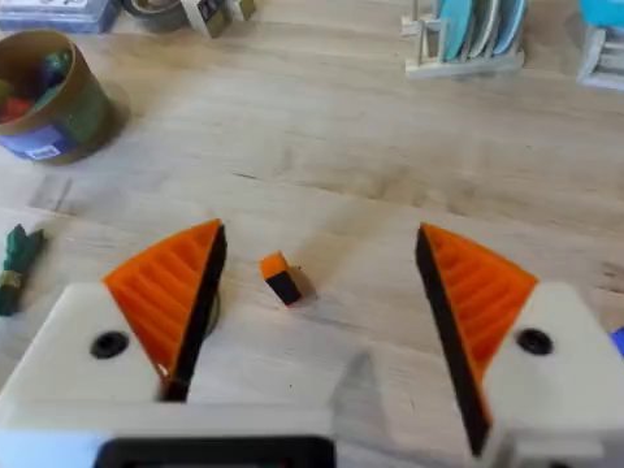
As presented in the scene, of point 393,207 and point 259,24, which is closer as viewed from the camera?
point 393,207

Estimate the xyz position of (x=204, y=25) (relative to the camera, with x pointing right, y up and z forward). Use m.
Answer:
(-0.136, 0.265, 0.599)

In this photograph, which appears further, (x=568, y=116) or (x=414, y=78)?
(x=414, y=78)

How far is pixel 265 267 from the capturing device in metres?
0.387

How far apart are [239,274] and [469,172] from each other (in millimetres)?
253

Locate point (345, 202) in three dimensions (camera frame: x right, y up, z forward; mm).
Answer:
(34, 33, 489)

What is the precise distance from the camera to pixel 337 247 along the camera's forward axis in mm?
470

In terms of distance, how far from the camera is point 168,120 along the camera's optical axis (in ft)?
1.891

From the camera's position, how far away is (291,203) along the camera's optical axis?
499 millimetres

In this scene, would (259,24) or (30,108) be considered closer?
(30,108)

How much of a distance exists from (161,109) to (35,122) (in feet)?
0.471

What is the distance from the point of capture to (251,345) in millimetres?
444

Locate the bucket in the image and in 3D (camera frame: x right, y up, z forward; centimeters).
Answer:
(44, 138), at (-28.9, 10.4, 51.2)

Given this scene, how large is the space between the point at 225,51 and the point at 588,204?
0.454 meters

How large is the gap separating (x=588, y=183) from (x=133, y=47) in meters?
0.578

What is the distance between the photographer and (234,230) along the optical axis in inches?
19.54

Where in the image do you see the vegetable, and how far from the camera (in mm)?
(12,272), 499 mm

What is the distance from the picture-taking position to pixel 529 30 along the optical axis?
0.540m

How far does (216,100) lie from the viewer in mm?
575
